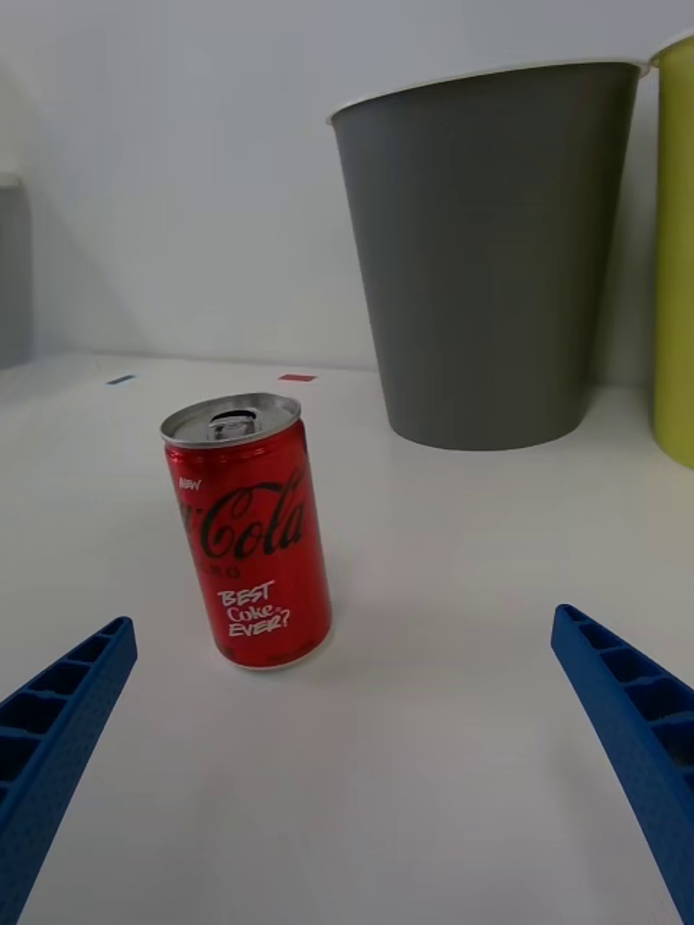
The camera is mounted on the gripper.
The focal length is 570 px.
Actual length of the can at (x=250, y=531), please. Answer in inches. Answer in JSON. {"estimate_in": 4.3}
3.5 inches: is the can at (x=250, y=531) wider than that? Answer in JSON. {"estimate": false}
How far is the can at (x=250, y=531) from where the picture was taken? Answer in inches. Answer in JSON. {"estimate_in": 7.9}
